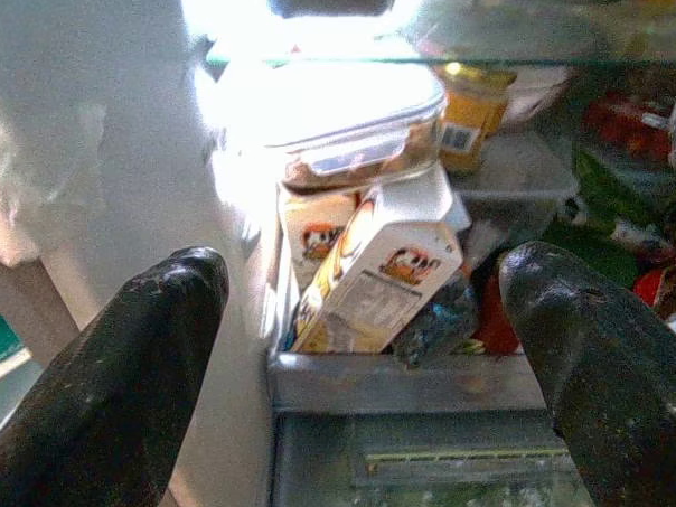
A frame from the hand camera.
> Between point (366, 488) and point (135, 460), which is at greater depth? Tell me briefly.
Point (366, 488) is further away.
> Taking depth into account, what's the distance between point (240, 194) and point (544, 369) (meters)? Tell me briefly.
0.25m
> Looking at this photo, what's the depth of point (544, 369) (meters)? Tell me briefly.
I'd estimate 0.08m.
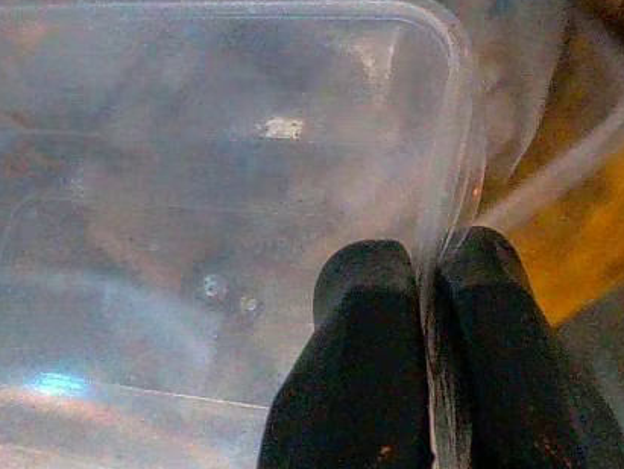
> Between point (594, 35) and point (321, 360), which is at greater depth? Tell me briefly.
Point (594, 35) is further away.
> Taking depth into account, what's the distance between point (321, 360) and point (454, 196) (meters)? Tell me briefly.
0.04m
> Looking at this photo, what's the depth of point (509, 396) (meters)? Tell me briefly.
I'd estimate 0.06m.
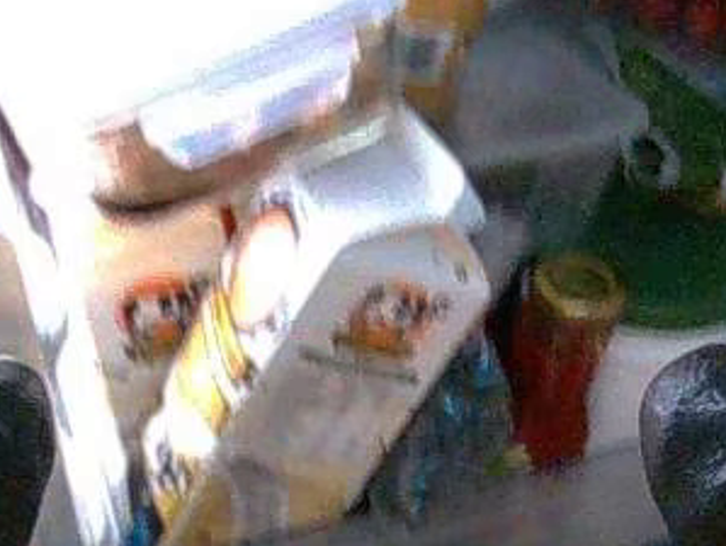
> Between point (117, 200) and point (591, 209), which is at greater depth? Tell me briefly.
Point (591, 209) is further away.
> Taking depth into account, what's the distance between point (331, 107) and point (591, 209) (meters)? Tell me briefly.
0.15m
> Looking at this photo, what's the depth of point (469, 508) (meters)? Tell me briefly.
I'd estimate 0.42m.
